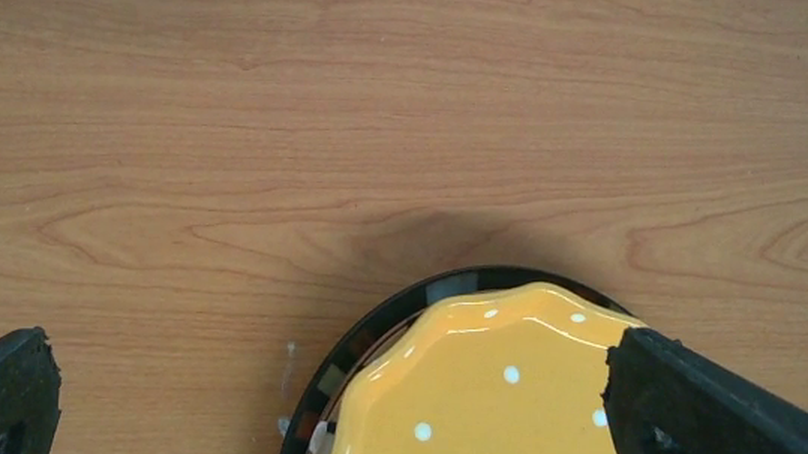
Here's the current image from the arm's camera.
In this image, the striped-rim plate near (368, 334) sits on the gripper's right.
The forward offset of the striped-rim plate near (368, 334) from the gripper's fingertips along the approach axis is 128 mm.
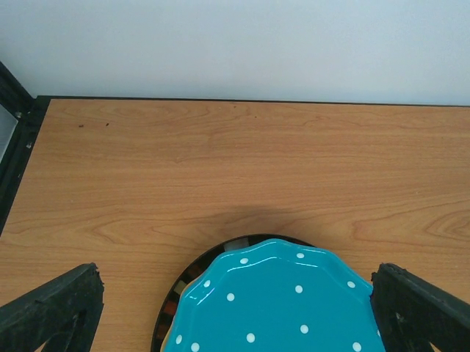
In this image, the dark-rimmed plate near (167, 312) sits on the gripper's left.
The forward offset of the dark-rimmed plate near (167, 312) from the gripper's fingertips along the approach axis is 124 mm.
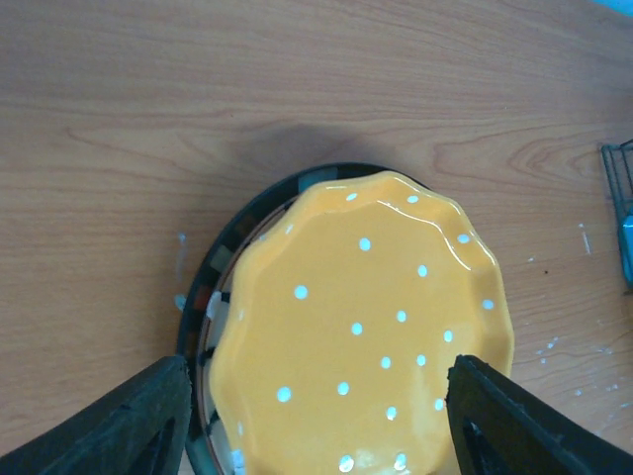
In this image, the orange plate near (366, 328) sits on the gripper's right.
The forward offset of the orange plate near (366, 328) from the gripper's fingertips along the approach axis is 105 mm.
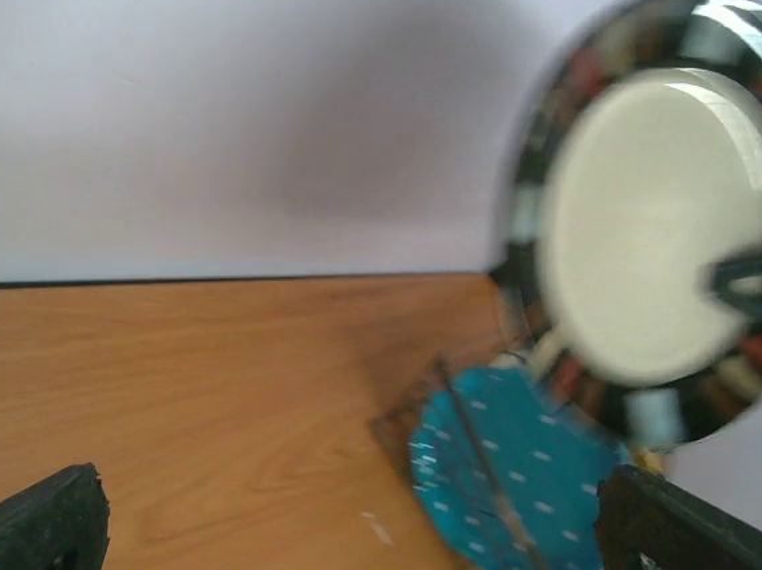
In this image, the teal plate near (522, 472) sits on the gripper's right.
The forward offset of the teal plate near (522, 472) from the gripper's fingertips along the approach axis is 286 mm.
